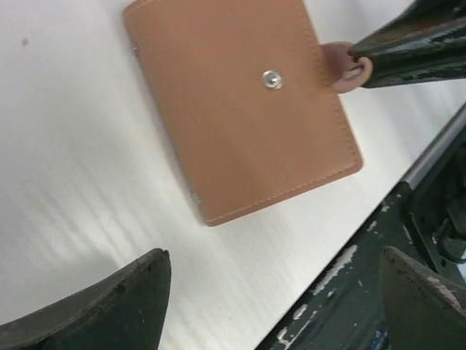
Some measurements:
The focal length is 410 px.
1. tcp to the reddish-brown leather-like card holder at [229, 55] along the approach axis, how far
About 8 cm along the axis.
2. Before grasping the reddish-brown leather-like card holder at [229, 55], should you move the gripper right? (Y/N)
N
